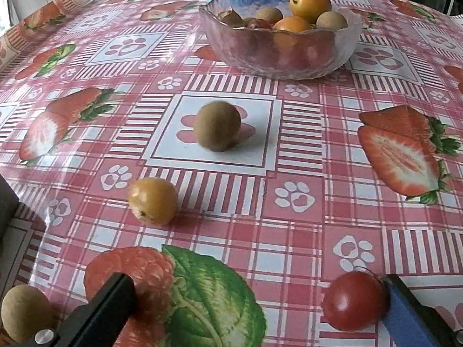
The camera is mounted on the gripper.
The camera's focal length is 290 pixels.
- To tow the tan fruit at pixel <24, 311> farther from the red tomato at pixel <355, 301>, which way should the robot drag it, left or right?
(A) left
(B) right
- A
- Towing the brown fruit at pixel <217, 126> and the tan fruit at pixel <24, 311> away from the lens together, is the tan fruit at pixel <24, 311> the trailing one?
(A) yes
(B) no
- A
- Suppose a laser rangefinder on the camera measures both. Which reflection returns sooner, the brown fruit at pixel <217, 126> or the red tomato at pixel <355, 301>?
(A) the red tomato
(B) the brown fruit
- A
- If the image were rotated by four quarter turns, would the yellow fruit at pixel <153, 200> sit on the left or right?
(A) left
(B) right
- A
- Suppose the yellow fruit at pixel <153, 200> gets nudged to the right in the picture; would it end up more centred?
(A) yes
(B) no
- A
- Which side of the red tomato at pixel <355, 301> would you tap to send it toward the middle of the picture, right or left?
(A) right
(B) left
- A
